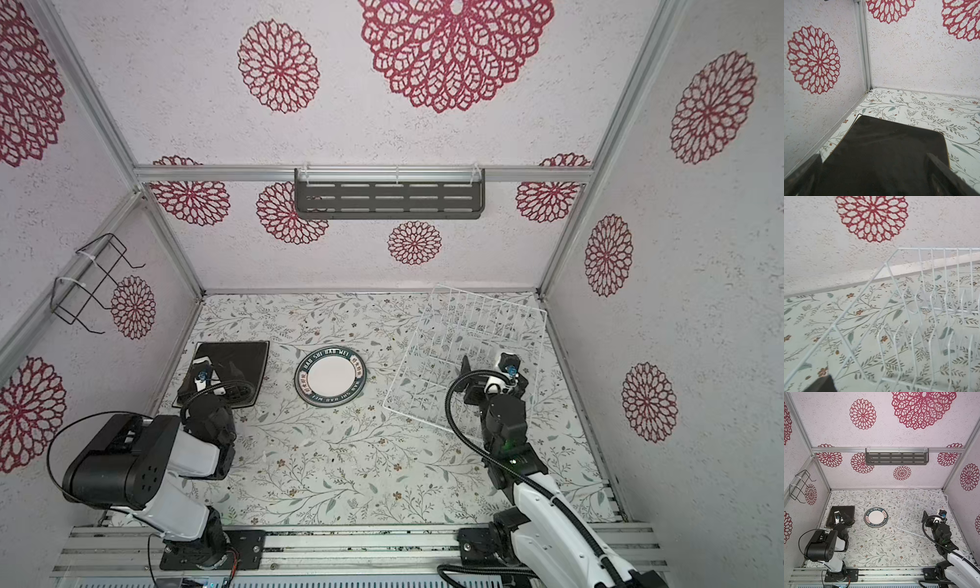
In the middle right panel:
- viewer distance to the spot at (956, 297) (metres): 0.452
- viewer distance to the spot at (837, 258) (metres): 0.631
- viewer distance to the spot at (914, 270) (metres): 0.610
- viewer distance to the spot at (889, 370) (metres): 0.377
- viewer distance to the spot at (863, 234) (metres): 0.582
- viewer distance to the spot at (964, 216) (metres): 0.510
